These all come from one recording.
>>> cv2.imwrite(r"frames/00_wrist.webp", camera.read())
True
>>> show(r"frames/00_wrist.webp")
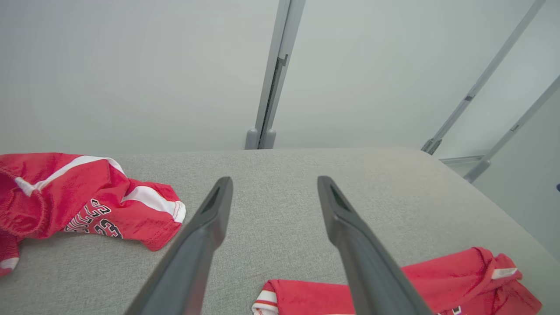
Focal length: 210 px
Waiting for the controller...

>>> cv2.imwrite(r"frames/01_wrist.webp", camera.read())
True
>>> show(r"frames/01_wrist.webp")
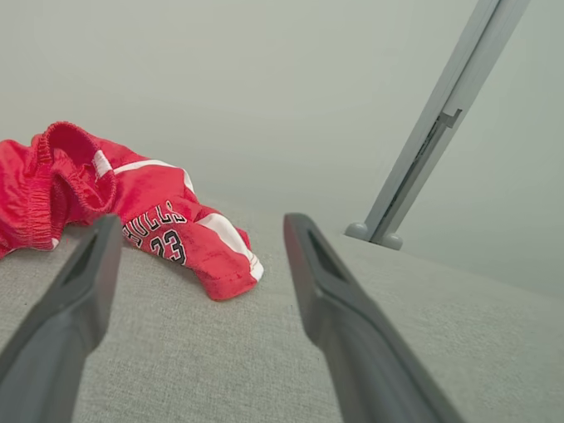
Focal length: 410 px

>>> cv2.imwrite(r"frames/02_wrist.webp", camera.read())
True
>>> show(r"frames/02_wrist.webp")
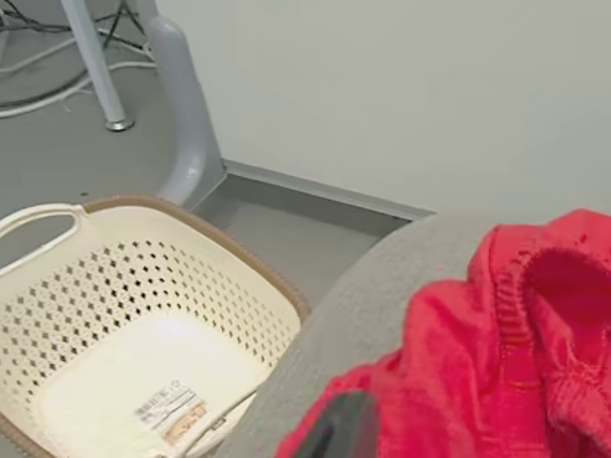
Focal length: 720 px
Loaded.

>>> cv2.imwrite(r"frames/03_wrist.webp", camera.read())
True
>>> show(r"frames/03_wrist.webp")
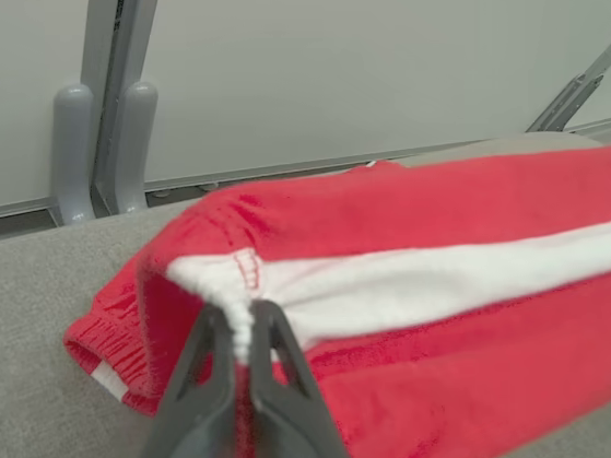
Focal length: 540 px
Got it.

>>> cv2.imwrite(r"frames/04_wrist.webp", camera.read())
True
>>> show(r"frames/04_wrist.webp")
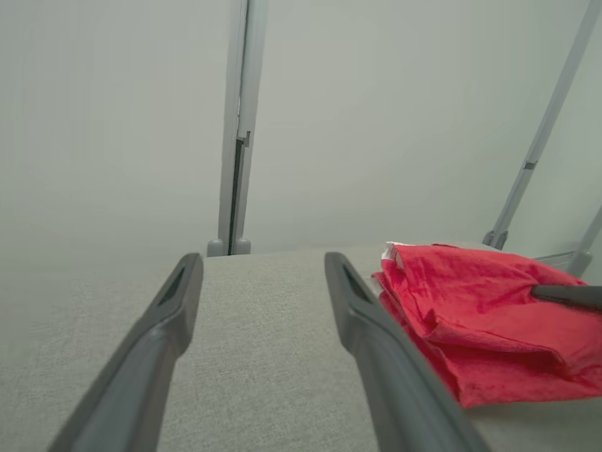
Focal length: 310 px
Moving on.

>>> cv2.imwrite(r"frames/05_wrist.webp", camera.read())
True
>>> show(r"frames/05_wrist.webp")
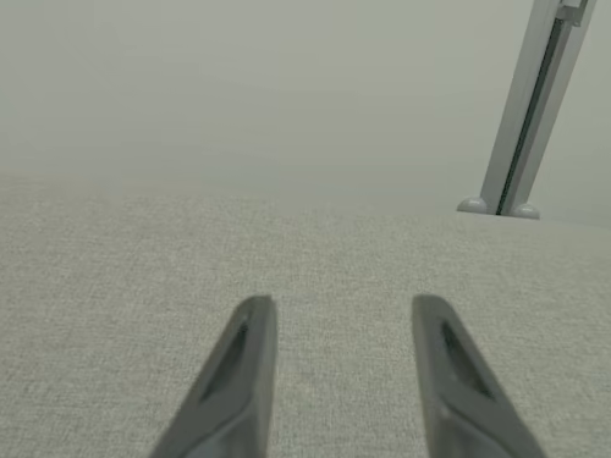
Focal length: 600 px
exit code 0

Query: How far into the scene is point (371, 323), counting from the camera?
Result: Approx. 11.9 in.
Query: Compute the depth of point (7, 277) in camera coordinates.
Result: Approx. 12.8 in.
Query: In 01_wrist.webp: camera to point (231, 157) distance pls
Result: Approx. 31.3 in.
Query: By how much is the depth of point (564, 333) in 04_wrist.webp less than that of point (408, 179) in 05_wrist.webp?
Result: 21.3 in.
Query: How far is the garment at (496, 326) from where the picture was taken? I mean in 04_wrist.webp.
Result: Approx. 10.1 in.
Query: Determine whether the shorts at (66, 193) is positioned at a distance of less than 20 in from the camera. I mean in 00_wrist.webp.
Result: Yes.
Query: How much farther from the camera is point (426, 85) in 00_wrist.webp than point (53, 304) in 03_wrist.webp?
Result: 26.0 in.
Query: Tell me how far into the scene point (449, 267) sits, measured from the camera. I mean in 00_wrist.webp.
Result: Approx. 12.5 in.
